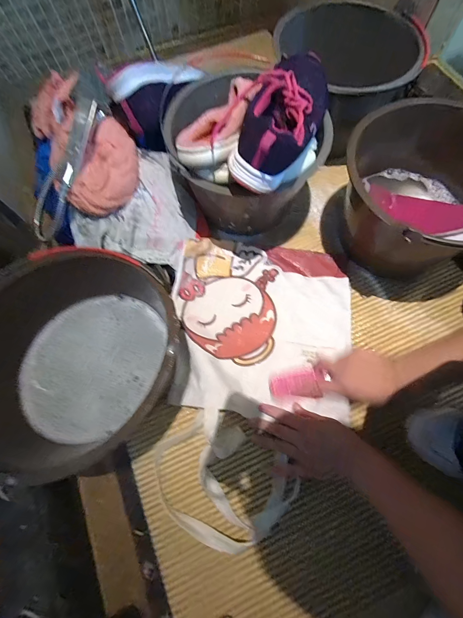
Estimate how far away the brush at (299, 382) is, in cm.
46.8
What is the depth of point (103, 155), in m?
0.488
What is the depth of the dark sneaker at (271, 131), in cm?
40.4
